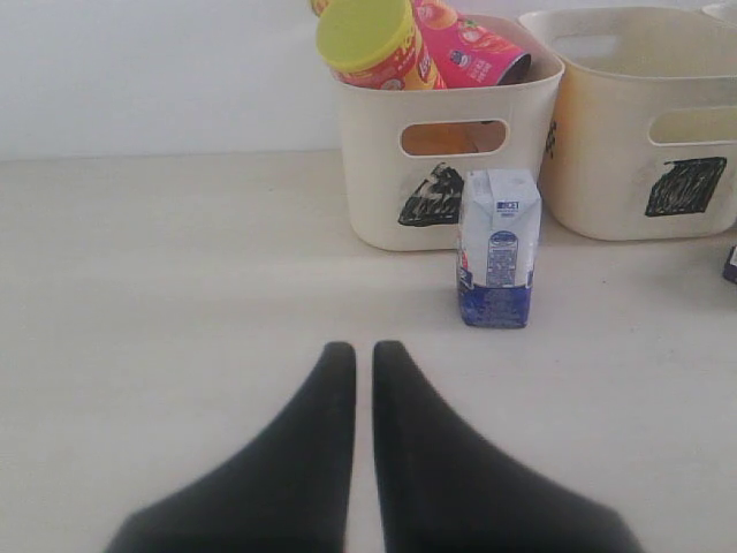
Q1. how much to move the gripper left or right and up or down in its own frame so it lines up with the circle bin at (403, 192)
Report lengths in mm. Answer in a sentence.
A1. In the gripper's frame, pointing the fingers straight at the circle bin at (403, 192) calls for a shift of 28 millimeters to the right and 42 millimeters down.

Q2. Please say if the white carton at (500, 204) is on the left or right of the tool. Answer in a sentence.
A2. In this image, the white carton at (500, 204) sits on the gripper's right.

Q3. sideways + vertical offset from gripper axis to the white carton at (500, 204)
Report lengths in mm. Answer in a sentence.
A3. The alignment correction needed for the white carton at (500, 204) in gripper coordinates is 80 millimeters to the right and 23 millimeters down.

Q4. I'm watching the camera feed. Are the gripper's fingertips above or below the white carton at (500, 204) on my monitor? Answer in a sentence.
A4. The gripper's fingertips appear below the white carton at (500, 204) in the picture.

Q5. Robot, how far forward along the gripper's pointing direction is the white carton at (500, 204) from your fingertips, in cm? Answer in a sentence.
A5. The axial distance from the jaws to the white carton at (500, 204) is 23.3 centimeters.

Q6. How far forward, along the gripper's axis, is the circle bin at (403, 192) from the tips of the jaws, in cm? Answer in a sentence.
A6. Ignoring sideways offset, the circle bin at (403, 192) is ahead of the fingertips along the gripper's pointing direction by 33.3 centimeters.

